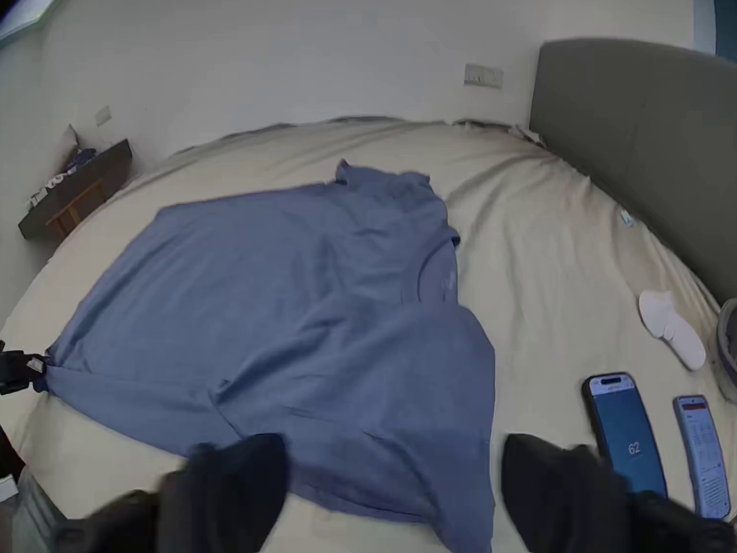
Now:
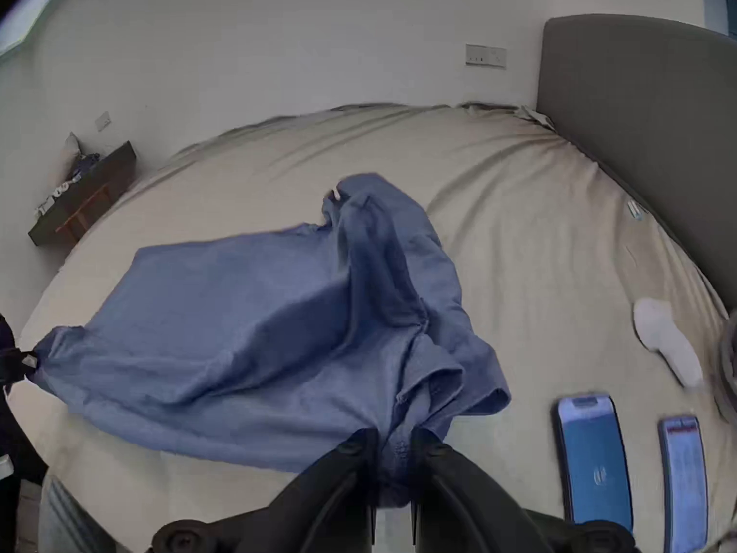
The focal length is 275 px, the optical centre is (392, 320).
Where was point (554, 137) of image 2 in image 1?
[547, 153]
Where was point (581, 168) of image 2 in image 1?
[575, 181]
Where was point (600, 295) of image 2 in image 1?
[607, 288]
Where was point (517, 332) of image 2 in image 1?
[539, 317]
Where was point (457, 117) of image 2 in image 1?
[455, 132]
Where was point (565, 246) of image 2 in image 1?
[570, 245]
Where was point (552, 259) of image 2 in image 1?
[560, 256]
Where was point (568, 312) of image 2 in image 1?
[581, 301]
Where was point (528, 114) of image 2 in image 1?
[522, 133]
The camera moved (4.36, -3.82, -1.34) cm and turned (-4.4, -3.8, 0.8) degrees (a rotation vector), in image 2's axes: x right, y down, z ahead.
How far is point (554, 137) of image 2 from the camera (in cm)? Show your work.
In image 1: (547, 153)
Lens distortion: too large to triangulate
Depth by eye ≈ 71.1 cm
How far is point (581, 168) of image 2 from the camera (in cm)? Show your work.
In image 1: (575, 181)
Lens distortion: too large to triangulate
Depth by eye ≈ 54.4 cm
